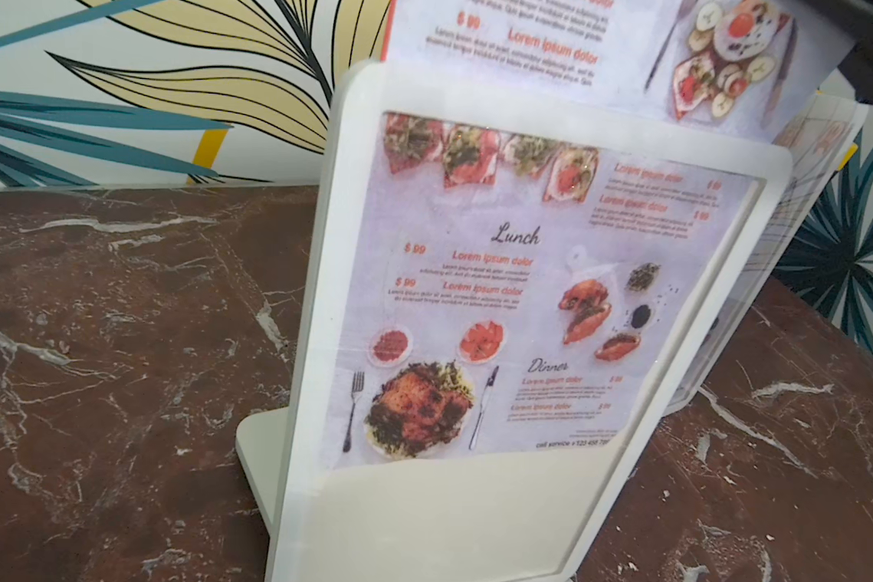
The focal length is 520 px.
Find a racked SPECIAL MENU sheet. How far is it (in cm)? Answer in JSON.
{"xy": [537, 251], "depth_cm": 16.5}
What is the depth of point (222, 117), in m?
0.45
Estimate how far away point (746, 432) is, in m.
0.42
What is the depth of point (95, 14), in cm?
36.1
